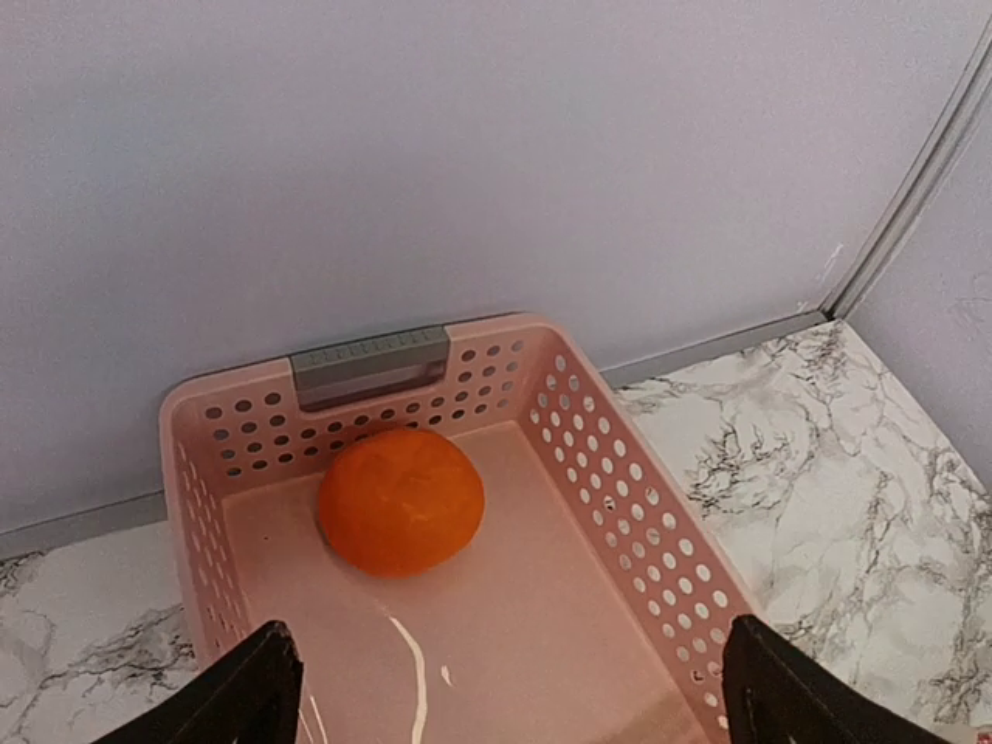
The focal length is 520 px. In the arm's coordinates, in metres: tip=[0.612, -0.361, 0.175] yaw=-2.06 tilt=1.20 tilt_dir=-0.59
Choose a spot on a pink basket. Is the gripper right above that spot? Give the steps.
Pink basket: pixel (622, 496)
Spot straight below the gripper: (435, 727)
Gap right in the image: about 0.085 m
Gap up in the image: about 0.111 m
Image right, in the arm's axes = (cos(yaw), sin(yaw)) = (cos(-2.06), sin(-2.06)) = (-0.470, -0.883)
Image up, in the arm's axes = (-sin(yaw), cos(yaw)) = (0.883, -0.470)
Move = gap right * image right + gap up * image up = 0.085 * (-0.470, -0.883) + 0.111 * (0.883, -0.470) = (0.058, -0.127) m
Goal = tip + move = (0.612, -0.361) + (0.058, -0.127) = (0.670, -0.488) m
Distance to move = sqrt(0.058^2 + (-0.127)^2) = 0.140 m
Lined up (within 0.02 m)? 0.140 >= 0.02, so no
